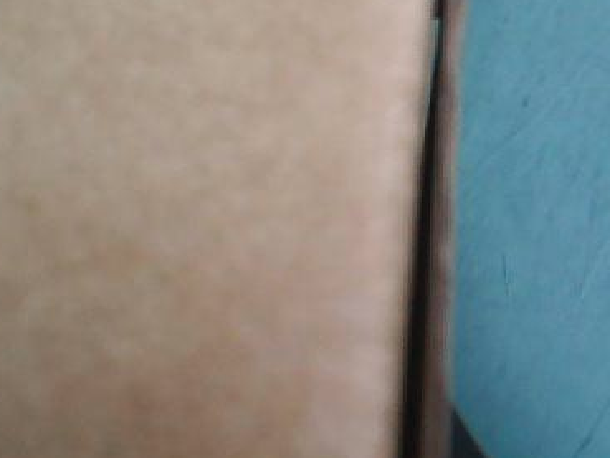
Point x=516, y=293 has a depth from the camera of 23 centimetres.
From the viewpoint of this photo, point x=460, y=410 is 23 centimetres away.
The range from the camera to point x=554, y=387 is 23 centimetres.
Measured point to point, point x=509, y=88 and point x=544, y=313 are 7 centimetres apart.
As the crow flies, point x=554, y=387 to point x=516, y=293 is 3 centimetres.
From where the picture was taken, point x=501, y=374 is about 23 centimetres away.
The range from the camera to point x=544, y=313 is 23 centimetres.
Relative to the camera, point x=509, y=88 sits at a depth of 24 centimetres.
